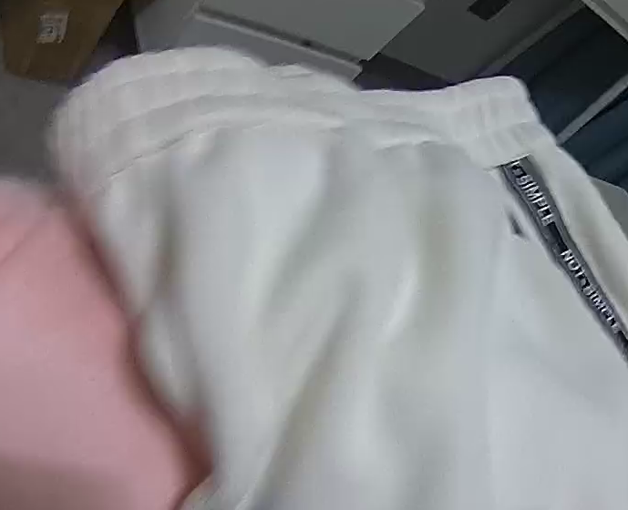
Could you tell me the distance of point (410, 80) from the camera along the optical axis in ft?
6.474

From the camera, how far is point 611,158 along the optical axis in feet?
5.907

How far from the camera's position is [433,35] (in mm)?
1859

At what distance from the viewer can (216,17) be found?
1.041m

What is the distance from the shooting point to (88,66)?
1.209m

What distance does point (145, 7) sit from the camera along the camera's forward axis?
43.54 inches

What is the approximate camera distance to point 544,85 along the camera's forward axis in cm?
192.7

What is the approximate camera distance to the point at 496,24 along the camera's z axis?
1874 mm

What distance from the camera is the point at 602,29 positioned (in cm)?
177.3
